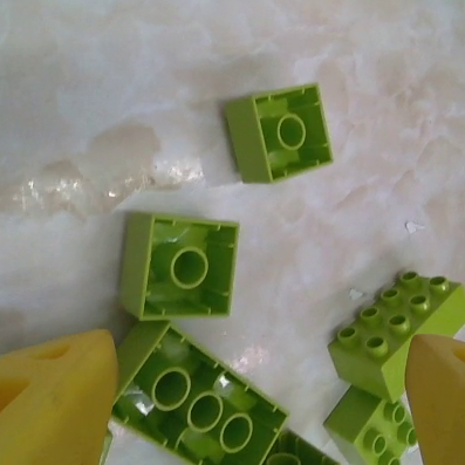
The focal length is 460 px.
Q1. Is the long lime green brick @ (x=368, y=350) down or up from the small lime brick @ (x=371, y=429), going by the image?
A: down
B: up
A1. B: up

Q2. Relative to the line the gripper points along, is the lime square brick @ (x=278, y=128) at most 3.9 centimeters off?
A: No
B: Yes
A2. B: Yes

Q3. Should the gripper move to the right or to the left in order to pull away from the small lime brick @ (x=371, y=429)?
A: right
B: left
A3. B: left

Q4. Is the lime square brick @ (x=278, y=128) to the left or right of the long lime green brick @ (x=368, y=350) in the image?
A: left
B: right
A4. A: left

